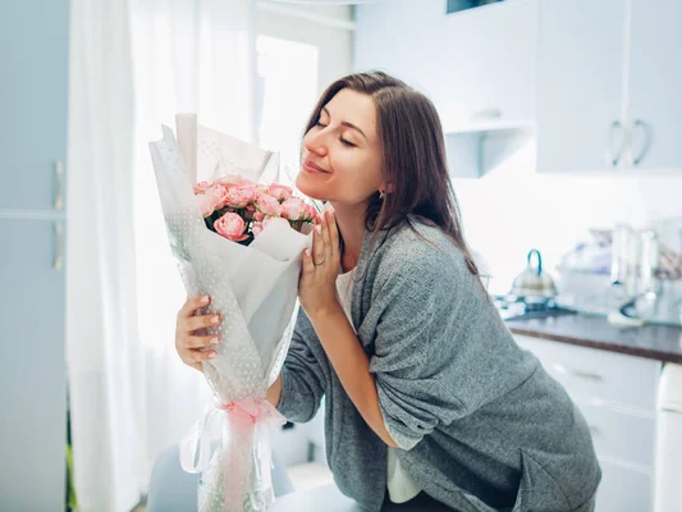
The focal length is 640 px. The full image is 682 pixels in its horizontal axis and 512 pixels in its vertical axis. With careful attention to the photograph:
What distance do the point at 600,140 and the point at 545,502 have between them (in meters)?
1.64

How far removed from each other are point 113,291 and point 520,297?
1.78 metres

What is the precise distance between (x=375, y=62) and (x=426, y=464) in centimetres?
271

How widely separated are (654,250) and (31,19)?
8.19 ft

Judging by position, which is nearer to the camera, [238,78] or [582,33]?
[582,33]

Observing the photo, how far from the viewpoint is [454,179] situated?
3412 millimetres

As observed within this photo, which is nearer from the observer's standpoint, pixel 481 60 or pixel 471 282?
pixel 471 282

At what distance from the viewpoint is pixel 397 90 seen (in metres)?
1.19

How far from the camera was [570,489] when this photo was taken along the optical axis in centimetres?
131

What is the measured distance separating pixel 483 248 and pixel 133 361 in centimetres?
185

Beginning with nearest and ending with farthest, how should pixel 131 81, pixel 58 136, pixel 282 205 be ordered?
1. pixel 282 205
2. pixel 58 136
3. pixel 131 81

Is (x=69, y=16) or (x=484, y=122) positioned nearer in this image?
(x=69, y=16)

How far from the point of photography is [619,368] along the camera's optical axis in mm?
2220

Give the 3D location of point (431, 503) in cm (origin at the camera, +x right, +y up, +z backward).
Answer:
(17, -47, -123)

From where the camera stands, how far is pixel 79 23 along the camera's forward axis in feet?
8.28

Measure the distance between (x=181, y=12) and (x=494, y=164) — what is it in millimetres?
1675

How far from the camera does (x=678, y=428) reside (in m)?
2.00

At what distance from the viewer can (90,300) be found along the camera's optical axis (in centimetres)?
264

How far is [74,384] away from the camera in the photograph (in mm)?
2604

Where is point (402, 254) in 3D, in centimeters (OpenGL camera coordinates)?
(10, 0, -108)

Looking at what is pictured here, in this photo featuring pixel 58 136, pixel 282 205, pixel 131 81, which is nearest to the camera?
pixel 282 205

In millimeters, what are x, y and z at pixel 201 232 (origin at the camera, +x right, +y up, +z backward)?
(-197, 33, -906)

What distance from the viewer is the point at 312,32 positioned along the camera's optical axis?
136 inches
